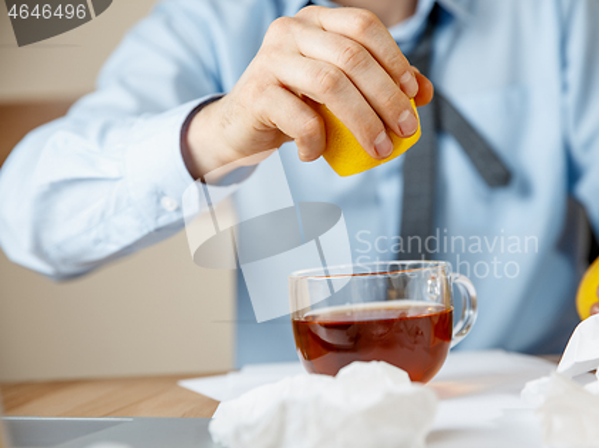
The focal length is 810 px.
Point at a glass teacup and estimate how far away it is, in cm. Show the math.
Position in the image: (379, 316)
Opposite edges: (292, 317), (475, 313)
Size in pixels = √((475 - 292)² + (317 - 313)²) = 183 px
Actual size ≈ 11.6 cm
Distance from the camera = focal length · actual size / size in pixels = 810 · 11.6 / 183 = 51.3 cm
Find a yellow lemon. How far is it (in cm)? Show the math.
Position in the image: (353, 150)
Opposite edges: (326, 144), (411, 145)
Size in pixels = √((411 - 326)² + (145 - 144)²) = 85 px
Actual size ≈ 5.6 cm
Distance from the camera = focal length · actual size / size in pixels = 810 · 5.6 / 85 = 53.4 cm
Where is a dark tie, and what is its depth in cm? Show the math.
Position in the image: (427, 158)
Opposite edges: (427, 258), (436, 4)
Size in pixels = √((436 - 427)² + (258 - 4)²) = 254 px
Actual size ≈ 27.2 cm
Distance from the camera = focal length · actual size / size in pixels = 810 · 27.2 / 254 = 86.7 cm
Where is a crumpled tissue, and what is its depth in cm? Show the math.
Position in the image: (329, 418)
Opposite edges: (212, 433), (434, 407)
Size in pixels = √((434 - 212)² + (433 - 407)²) = 224 px
Actual size ≈ 10.8 cm
Distance from the camera = focal length · actual size / size in pixels = 810 · 10.8 / 224 = 39.1 cm
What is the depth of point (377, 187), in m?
0.915
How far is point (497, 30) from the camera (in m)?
0.965
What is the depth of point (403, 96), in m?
0.514
